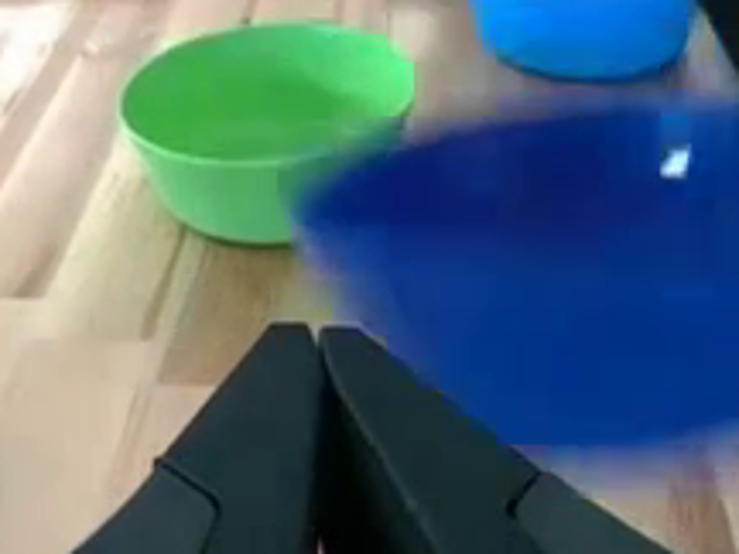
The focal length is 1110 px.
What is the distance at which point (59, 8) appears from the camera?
64.6cm

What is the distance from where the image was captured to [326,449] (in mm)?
87

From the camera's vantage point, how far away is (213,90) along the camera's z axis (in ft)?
1.613

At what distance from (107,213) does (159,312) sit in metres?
0.075

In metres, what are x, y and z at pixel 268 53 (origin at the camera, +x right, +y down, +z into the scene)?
(-0.046, -0.102, 0.495)

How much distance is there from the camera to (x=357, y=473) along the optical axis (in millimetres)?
87

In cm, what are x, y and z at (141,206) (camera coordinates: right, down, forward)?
(-9.8, -3.0, 46.8)

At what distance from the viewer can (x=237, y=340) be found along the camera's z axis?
0.396 meters

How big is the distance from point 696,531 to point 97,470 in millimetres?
178

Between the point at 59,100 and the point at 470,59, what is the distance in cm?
20.9

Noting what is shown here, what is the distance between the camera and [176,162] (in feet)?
1.355

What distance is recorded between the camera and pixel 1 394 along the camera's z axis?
0.377 metres

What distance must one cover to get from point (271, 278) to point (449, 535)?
0.359 m

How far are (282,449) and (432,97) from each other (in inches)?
18.25

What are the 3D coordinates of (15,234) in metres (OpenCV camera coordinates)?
(-0.150, -0.018, 0.455)

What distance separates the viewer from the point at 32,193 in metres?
0.479

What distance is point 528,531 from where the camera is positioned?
0.228 feet
